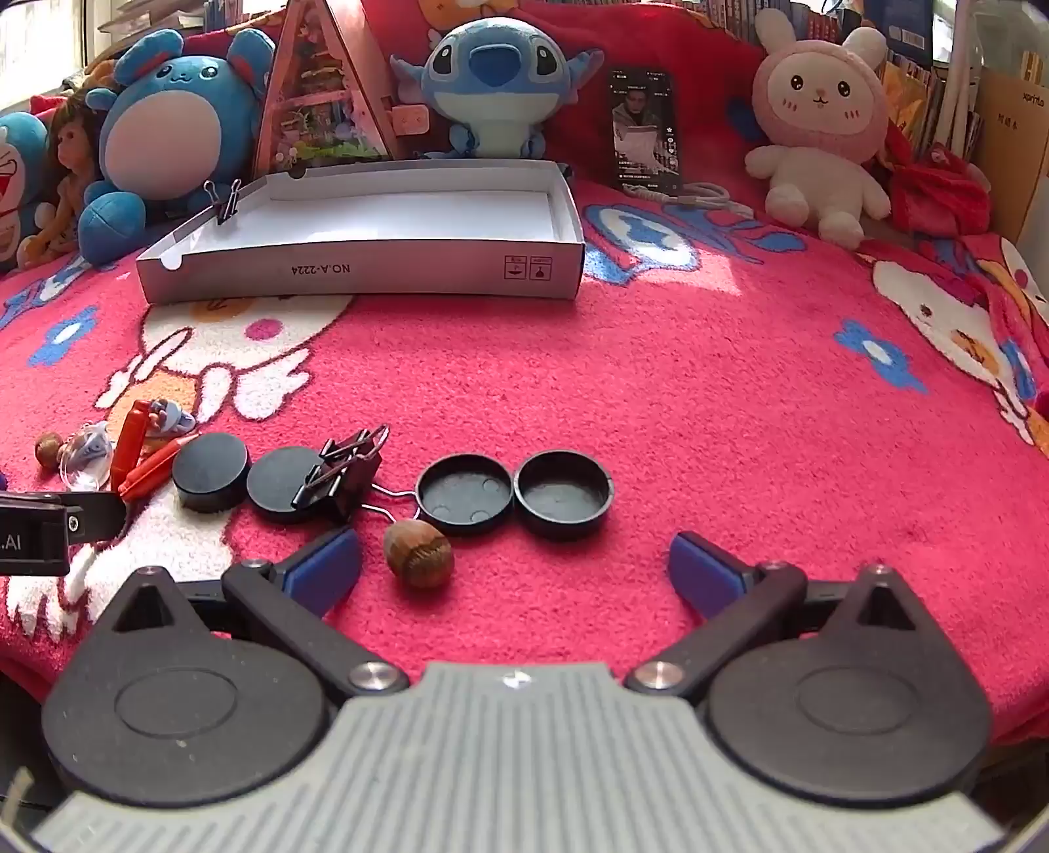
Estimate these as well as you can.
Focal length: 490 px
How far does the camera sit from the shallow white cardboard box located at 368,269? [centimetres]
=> 26 cm.
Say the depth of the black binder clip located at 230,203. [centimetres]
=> 35 cm.
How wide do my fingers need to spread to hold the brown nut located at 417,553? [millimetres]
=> 21 mm.
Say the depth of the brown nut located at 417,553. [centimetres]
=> 14 cm.
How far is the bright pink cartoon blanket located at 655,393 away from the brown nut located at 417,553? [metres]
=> 0.13 m.
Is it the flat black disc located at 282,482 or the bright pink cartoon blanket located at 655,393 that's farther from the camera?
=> The bright pink cartoon blanket.
